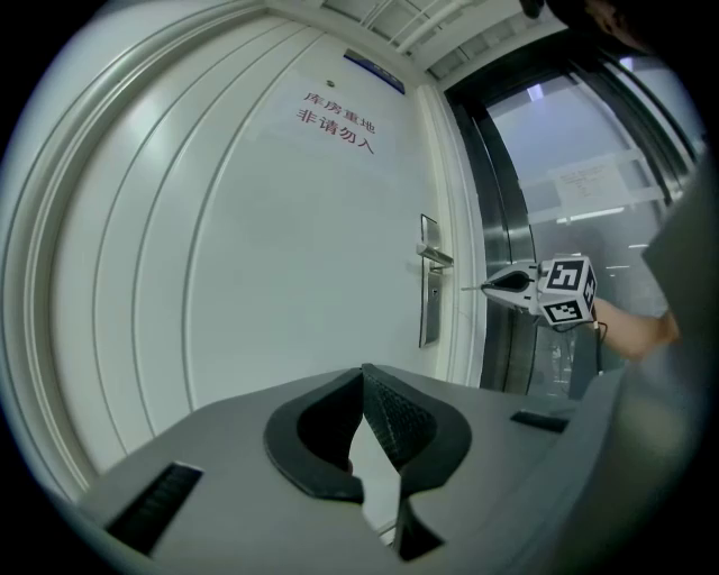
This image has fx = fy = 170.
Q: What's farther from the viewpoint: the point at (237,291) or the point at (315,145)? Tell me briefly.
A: Probably the point at (315,145).
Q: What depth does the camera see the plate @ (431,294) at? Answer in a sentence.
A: It's 40.2 cm away.
